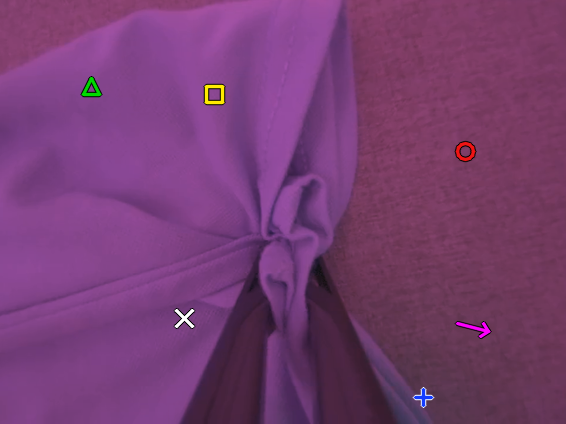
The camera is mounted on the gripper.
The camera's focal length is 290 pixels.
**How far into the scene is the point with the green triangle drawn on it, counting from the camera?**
0.097 meters.

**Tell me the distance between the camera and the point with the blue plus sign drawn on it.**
0.090 meters.

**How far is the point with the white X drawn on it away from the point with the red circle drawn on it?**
0.106 meters.

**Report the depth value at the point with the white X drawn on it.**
0.095 meters.

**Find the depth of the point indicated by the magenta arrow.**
0.088 meters.

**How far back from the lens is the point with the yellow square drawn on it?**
0.088 meters.

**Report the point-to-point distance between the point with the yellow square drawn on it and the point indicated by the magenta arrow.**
0.112 meters.

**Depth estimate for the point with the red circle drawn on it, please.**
0.091 meters.

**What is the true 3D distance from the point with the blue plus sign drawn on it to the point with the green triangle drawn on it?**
0.149 meters.

